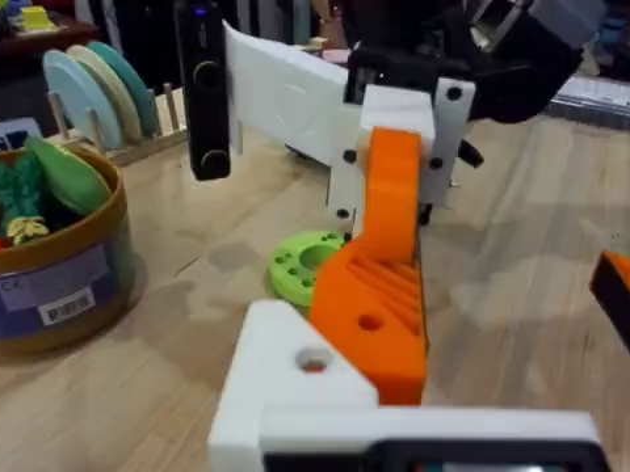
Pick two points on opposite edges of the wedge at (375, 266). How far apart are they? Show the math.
Actual size ≈ 3.8 cm
Endpoints: (319, 268), (419, 265)
Apparent size = sqrt((419 - 319)^2 + (268 - 265)^2) = 100 px
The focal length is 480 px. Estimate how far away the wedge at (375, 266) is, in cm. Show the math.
Depth = focal length * actual size / apparent size = 480 * 3.8 / 100 = 18.2 cm
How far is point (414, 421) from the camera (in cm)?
10.5
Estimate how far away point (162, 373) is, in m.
0.333
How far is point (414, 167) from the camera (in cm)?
18.2
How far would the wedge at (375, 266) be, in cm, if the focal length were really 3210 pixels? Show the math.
Depth = focal length * actual size / apparent size = 3210 * 3.8 / 100 = 122.0 cm
